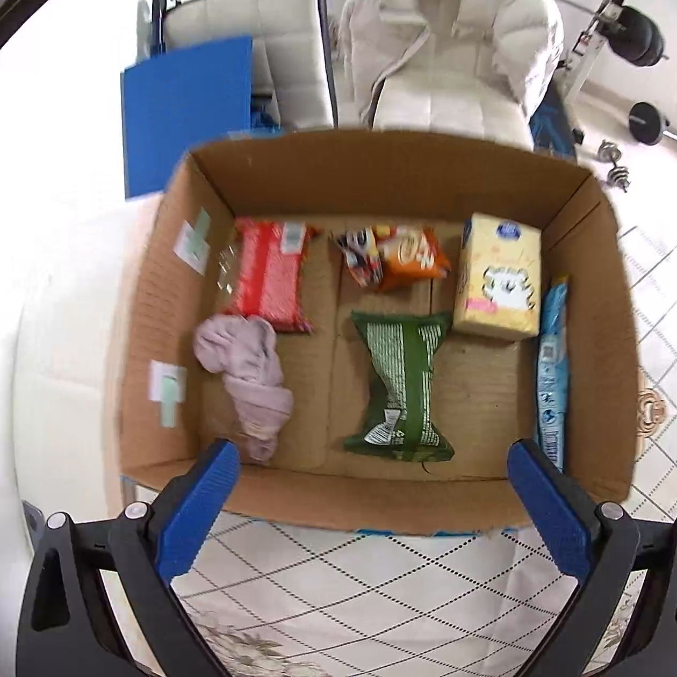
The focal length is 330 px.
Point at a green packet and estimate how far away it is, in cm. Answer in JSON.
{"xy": [402, 382], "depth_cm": 22.8}
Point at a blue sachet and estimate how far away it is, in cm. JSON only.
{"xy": [552, 366], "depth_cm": 24.4}
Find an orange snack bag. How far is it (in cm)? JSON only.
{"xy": [396, 256], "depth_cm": 25.3}
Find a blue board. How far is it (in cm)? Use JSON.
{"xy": [187, 119], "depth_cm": 48.3}
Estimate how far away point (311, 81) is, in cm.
55.8
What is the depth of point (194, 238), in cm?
24.3
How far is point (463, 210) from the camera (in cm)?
27.9
